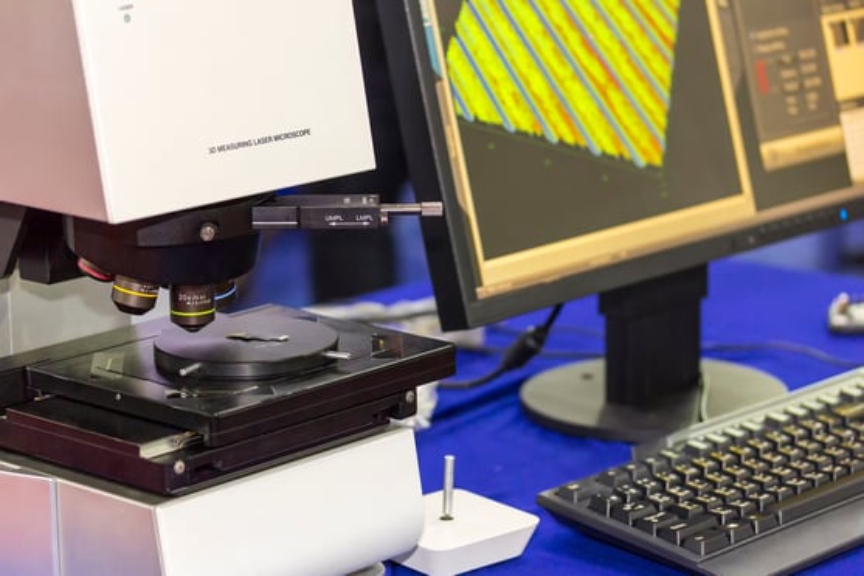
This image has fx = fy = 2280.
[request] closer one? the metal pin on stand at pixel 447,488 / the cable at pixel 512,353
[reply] The metal pin on stand
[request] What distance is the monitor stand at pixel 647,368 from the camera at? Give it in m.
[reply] About 1.873 m
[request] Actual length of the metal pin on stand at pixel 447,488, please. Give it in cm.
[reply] About 4.6 cm
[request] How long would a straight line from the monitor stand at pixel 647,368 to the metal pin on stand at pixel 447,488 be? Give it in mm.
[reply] About 303 mm
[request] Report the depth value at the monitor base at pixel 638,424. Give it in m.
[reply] About 1.831 m
